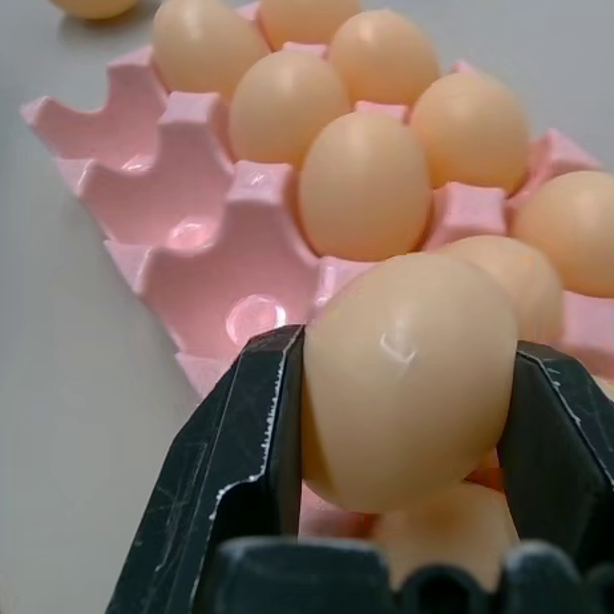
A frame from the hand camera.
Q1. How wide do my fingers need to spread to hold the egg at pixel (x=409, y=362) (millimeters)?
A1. 33 millimetres

